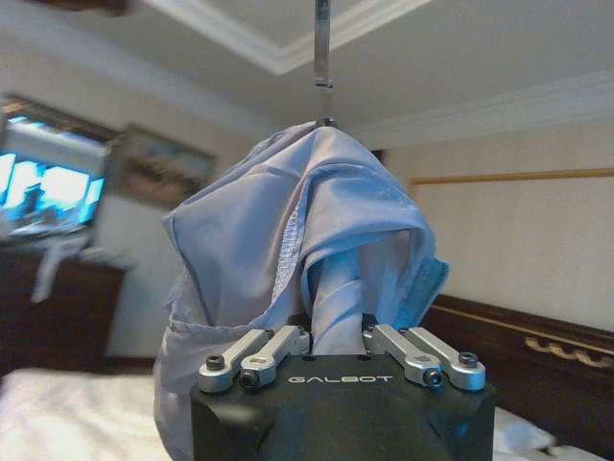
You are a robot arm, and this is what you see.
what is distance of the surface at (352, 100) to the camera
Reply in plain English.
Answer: I'd say 3.02 meters.
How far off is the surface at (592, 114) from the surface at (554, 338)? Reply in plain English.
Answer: approx 1.23 meters
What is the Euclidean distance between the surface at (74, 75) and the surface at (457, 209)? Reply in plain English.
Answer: Best guess: 2.99 meters.
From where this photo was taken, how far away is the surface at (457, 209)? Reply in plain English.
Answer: Around 2.57 meters.
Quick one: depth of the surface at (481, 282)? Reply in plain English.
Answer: 2.32 meters from the camera.
